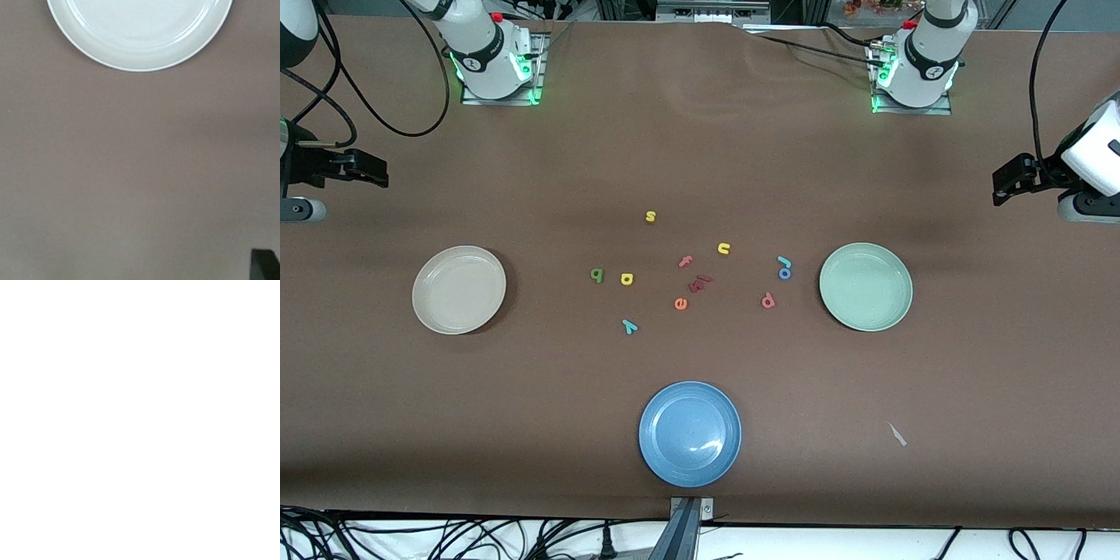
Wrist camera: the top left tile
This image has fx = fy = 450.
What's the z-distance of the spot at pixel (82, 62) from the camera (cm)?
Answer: 50.7 centimetres
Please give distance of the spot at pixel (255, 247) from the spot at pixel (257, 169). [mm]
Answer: 119 millimetres
